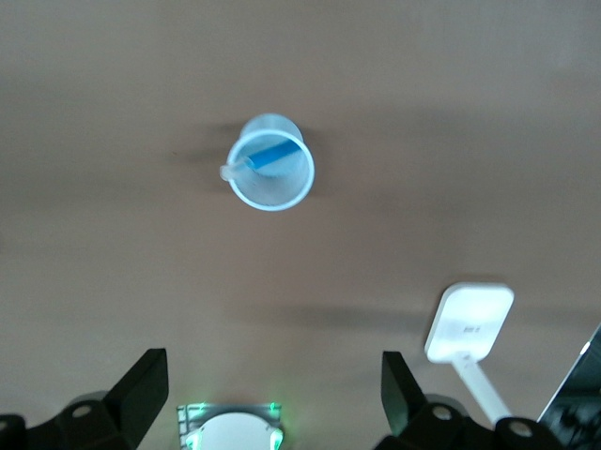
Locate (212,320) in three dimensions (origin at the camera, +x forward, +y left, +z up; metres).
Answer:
(0.590, 0.147, -0.153)

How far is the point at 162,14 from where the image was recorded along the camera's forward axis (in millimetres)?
388

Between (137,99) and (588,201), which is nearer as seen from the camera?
(137,99)

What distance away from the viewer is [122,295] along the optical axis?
1.814 ft

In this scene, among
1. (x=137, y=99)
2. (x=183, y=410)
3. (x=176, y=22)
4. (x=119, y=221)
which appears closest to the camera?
(x=176, y=22)

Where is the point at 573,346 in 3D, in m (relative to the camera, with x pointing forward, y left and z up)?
(0.693, -0.521, -0.232)

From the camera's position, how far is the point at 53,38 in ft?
1.280

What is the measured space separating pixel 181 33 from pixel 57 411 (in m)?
0.686

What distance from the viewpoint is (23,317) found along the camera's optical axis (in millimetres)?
556

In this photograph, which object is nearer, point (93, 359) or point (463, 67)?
point (463, 67)

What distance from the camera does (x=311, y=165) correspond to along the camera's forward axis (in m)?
0.379

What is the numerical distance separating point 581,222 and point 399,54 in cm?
39.9

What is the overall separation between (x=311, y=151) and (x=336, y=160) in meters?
0.036

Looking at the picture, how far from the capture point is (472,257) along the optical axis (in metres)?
0.574

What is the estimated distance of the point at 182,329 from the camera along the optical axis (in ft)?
1.948

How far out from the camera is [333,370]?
0.668 m

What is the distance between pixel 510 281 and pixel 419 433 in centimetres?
60.1
